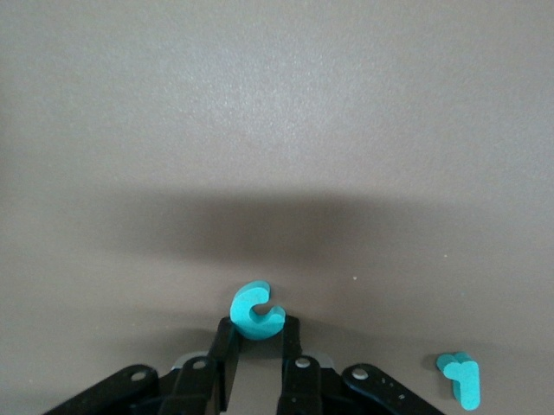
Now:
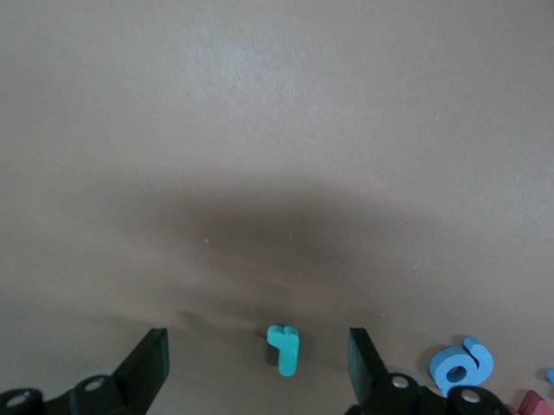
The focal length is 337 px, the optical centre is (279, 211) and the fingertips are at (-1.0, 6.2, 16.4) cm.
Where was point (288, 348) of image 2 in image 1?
[467, 377]
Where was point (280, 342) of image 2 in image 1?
[456, 372]
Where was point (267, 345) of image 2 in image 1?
[441, 378]
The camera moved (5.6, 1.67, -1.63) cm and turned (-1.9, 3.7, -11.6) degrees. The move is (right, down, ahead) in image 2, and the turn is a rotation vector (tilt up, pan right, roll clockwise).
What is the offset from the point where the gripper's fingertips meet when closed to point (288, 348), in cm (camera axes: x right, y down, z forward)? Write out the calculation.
Match in image 1: (467, 377)
Lens distortion: small
Without the rotation = (467, 377) rotated by (1.9, -3.7, 11.6) degrees = (403, 389)
Parallax in x = 403 − 288 = 115 px
Pixels from centre = 403 − 279 = 124 px
Depth = (focal length × move right − pixels from centre × move ahead) ÷ parallax = (337 × 5.6 − 124 × (-1.63)) ÷ 115 = (1887.2 − (-202.12)) ÷ 115 = 2089.32 ÷ 115 = 18.2 cm
Right of the camera = (x − centre x) × depth ÷ focal length = (288 − 279) × 18.2 ÷ 337 = 0.5 cm
Down from the camera = (y − centre y) × depth ÷ focal length = (348 − 211) × 18.2 ÷ 337 = 7.4 cm
From the fingertips = (right, down, depth) − fingertips = (0.5, 7.4, 18.2) − (-1.0, 6.2, 16.4) = (1.5, 1.2, 1.8) cm
If I closed now, would that point be between the fingertips? no
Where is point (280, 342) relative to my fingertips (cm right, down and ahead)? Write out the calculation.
Match in image 1: (456, 372)
Lens distortion: small
Without the rotation = (456, 372) rotated by (1.9, -3.7, 11.6) degrees = (394, 383)
Parallax in x = 394 − 280 = 114 px
Pixels from centre = 394 − 279 = 115 px
Depth = (focal length × move right − pixels from centre × move ahead) ÷ parallax = (337 × 5.6 − 115 × (-1.63)) ÷ 114 = (1887.2 − (-187.45)) ÷ 114 = 2074.65 ÷ 114 = 18.2 cm
Right of the camera = (x − centre x) × depth ÷ focal length = (280 − 279) × 18.2 ÷ 337 = 0.1 cm
Down from the camera = (y − centre y) × depth ÷ focal length = (342 − 211) × 18.2 ÷ 337 = 7.1 cm
From the fingertips = (right, down, depth) − fingertips = (0.1, 7.1, 18.2) − (-1.0, 6.2, 16.4) = (1.1, 0.9, 1.8) cm
If I closed now, would that point be between the fingertips? no
